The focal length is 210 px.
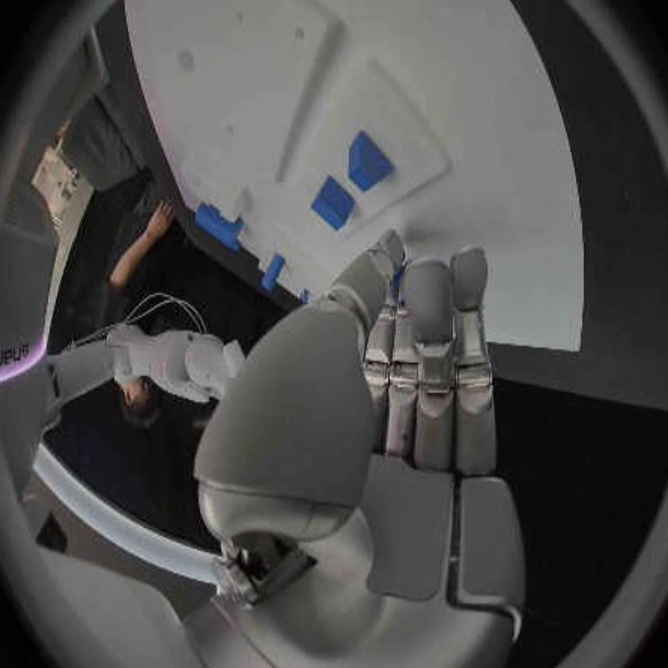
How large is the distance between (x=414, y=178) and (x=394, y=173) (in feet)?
0.033

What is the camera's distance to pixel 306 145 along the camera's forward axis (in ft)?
0.348

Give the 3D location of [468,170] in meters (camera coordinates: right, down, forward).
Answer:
(0.063, -0.063, 0.071)

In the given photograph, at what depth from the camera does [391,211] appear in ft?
0.388

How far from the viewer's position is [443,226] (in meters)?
0.107

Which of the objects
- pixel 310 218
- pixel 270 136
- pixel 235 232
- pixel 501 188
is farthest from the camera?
pixel 235 232

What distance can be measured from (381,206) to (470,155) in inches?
2.20

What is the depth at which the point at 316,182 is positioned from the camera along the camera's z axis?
0.400 feet

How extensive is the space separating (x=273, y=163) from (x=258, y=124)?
26 mm

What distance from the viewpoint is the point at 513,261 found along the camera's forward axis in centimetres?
9.2

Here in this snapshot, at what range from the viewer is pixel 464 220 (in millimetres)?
95

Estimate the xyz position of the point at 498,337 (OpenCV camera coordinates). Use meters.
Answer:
(0.163, 0.003, 0.161)

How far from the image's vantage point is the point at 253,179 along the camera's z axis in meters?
0.153

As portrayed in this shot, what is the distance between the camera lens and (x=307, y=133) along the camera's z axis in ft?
0.323

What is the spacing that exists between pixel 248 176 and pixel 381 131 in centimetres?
13.1

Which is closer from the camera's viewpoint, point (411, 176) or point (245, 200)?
point (411, 176)

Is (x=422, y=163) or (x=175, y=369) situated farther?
(x=175, y=369)

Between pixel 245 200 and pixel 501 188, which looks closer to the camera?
pixel 501 188

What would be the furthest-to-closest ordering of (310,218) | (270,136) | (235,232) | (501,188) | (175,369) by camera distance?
(175,369) → (235,232) → (310,218) → (270,136) → (501,188)

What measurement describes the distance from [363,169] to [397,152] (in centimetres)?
2.0

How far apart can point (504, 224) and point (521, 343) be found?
12.3cm

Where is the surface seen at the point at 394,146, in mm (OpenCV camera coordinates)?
(27, -69, 75)

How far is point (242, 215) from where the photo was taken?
227mm
